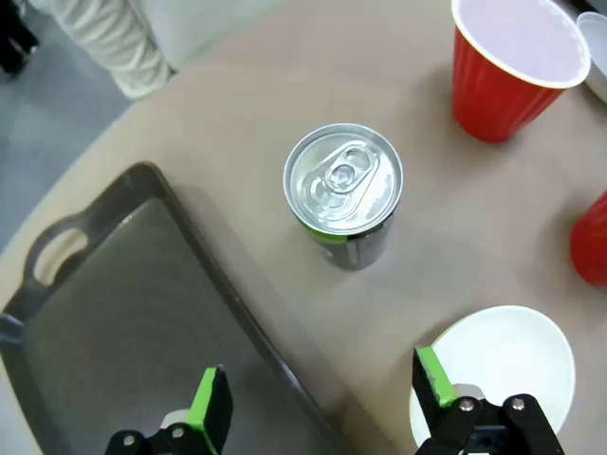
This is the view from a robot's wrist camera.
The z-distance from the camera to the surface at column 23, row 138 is 127.5 cm.
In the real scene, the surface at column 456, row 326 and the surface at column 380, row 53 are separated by 23.9 cm, point to point.
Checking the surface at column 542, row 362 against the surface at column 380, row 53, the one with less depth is the surface at column 542, row 362.
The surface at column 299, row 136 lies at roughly 26.0 cm from the camera.
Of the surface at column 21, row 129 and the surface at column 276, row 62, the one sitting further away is the surface at column 21, row 129.
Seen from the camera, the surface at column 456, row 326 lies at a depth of 20.6 cm.
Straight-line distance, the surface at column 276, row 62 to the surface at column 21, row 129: 175.2 cm.
